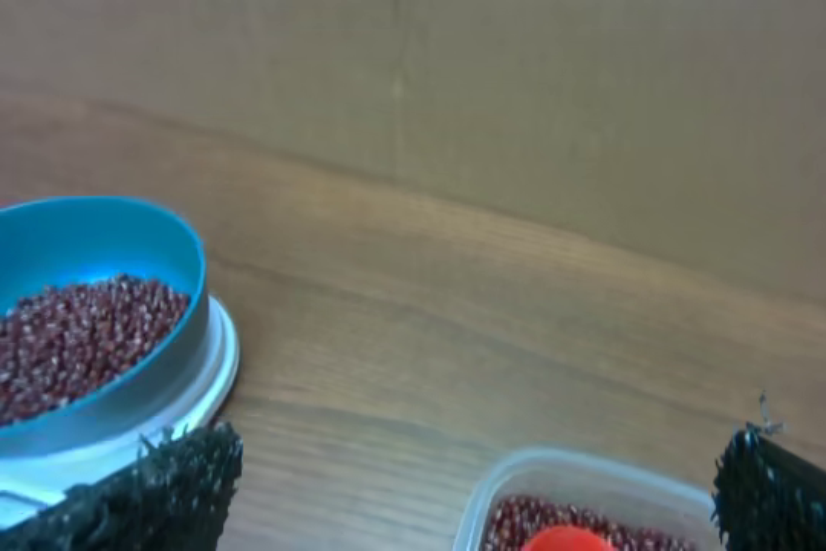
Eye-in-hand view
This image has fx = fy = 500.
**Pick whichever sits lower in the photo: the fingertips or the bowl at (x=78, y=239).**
the fingertips

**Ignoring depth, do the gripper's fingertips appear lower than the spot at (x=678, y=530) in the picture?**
no

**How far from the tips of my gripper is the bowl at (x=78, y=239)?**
about 36.9 cm

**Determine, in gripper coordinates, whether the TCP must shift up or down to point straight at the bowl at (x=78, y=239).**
down

